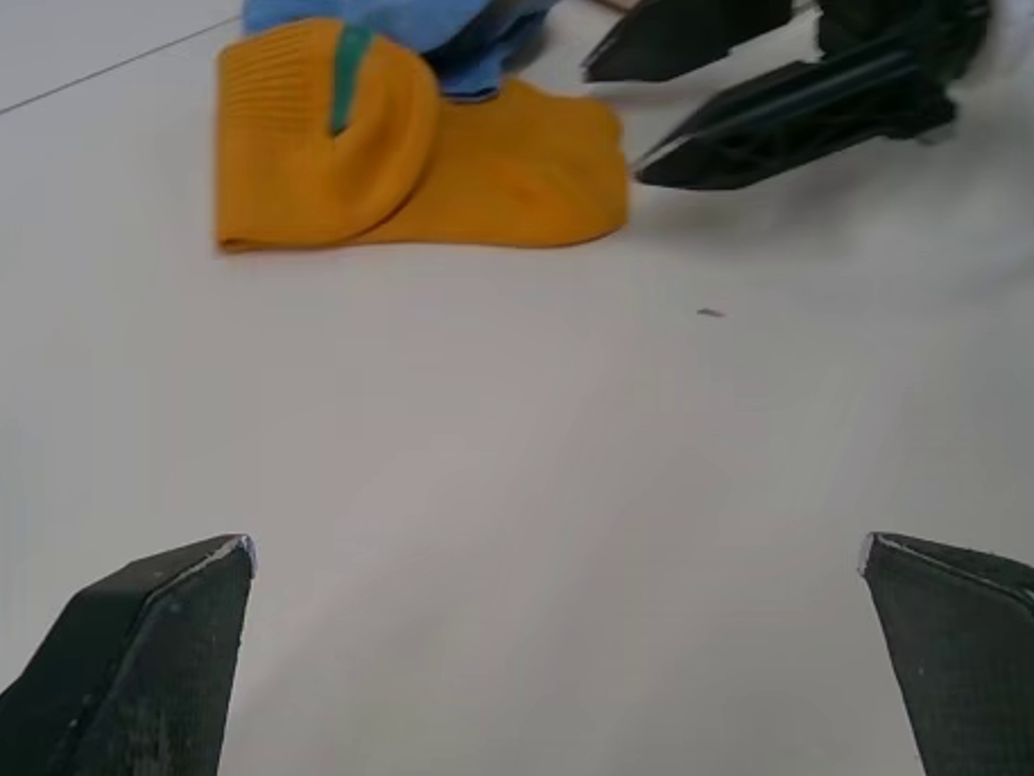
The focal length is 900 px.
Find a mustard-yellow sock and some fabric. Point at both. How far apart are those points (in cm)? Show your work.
Mustard-yellow sock: pixel (521, 170), depth ≈ 28.5 cm
Fabric: pixel (471, 14), depth ≈ 30.6 cm
Offset across the image ≈ 6.3 cm
Depth offset = 30.6 - 28.5 = 2.1 cm
Distance = √(offset across the image² + depth offset²) = √(6.3² + 2.1²) = 6.6 cm
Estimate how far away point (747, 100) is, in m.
0.25
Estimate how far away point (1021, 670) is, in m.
0.07
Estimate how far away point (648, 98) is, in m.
0.34
